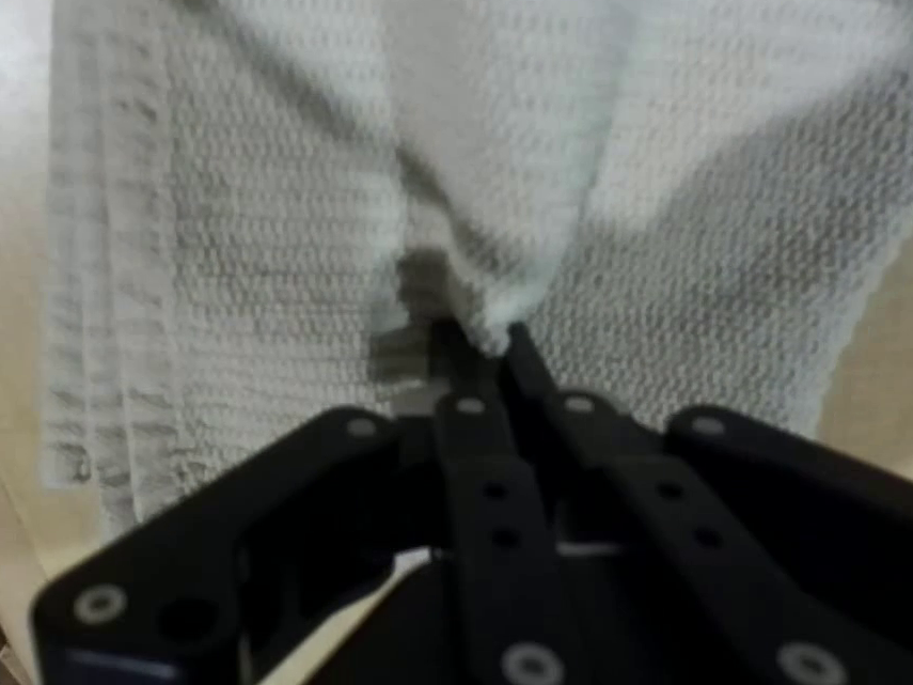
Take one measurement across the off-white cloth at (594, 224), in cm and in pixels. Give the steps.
True span ≈ 17.8 cm
Edge pixels: (48, 224), (911, 224)
Span in pixels = 911 − 48 = 863 px
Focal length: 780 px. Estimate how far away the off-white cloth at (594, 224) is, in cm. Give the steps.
Distance from the camera = focal length × true span / span in pixels = 780 × 17.8 / 863 = 16.1 cm
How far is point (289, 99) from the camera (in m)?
0.152
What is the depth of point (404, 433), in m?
0.129
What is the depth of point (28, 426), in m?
0.200
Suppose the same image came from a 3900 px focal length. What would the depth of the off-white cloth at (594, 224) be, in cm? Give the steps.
Distance from the camera = focal length × true span / span in pixels = 3900 × 17.8 / 863 = 80.4 cm
